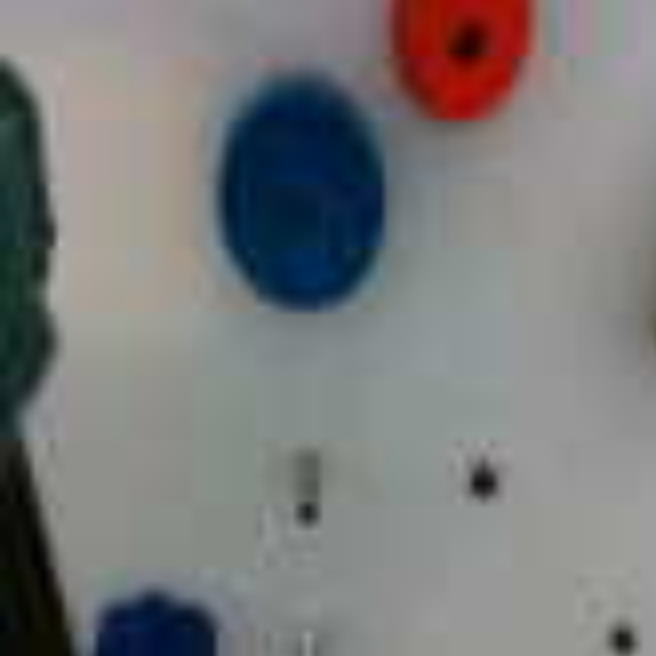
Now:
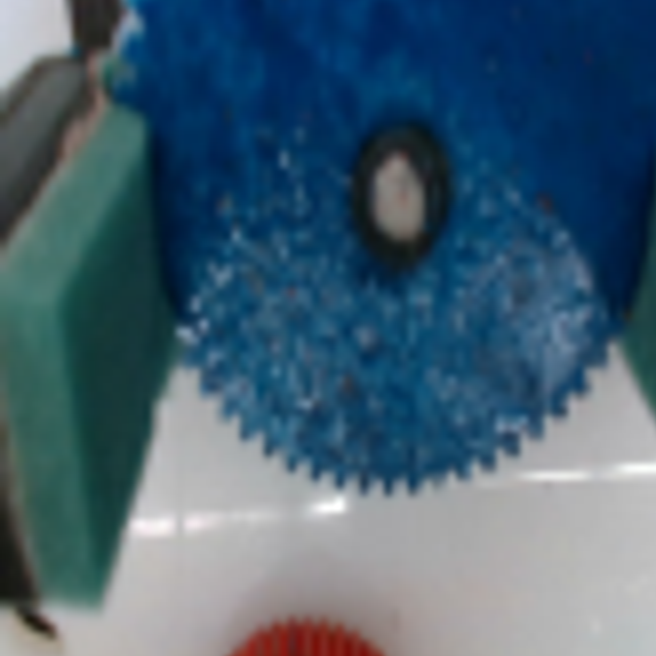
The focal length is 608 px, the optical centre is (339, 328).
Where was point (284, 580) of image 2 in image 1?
out of view
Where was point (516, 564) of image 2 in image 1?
out of view
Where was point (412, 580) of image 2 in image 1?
out of view
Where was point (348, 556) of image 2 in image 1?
out of view
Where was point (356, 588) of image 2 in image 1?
out of view
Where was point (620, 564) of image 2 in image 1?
out of view
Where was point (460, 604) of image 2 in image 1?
out of view
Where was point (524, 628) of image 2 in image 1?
out of view
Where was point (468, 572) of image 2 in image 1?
out of view
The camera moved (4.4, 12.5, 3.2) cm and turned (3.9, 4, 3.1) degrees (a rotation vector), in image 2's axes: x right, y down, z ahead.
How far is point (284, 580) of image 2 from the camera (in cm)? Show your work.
In image 1: out of view, so can't triangulate
Estimated depth: about 34.1 cm
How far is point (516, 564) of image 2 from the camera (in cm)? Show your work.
In image 1: out of view, so can't triangulate
Estimated depth: about 34.1 cm
